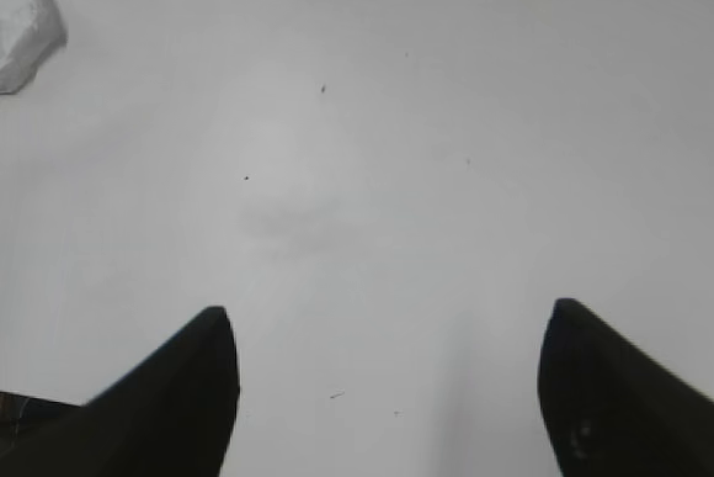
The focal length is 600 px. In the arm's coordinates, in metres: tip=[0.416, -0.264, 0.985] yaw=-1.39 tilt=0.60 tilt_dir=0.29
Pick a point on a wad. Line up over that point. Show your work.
Wad: at (27, 38)
Spot straight below the gripper: (411, 339)
Offset right in the image: about -0.202 m
Offset up in the image: about 0.161 m
Image right, in the arm's axes = (cos(yaw), sin(yaw)) = (cos(-1.39), sin(-1.39)) = (0.180, -0.984)
Image up, in the arm's axes = (-sin(yaw), cos(yaw)) = (0.984, 0.180)
Move = offset right * image right + offset up * image up = -0.202 * (0.180, -0.984) + 0.161 * (0.984, 0.180) = (0.122, 0.228) m
Goal = tip + move = (0.416, -0.264) + (0.122, 0.228) = (0.538, -0.036) m
Distance to move = sqrt(0.122^2 + 0.228^2) = 0.259 m
Lined up before moving (within 0.02 m)? 0.259 >= 0.02, so no
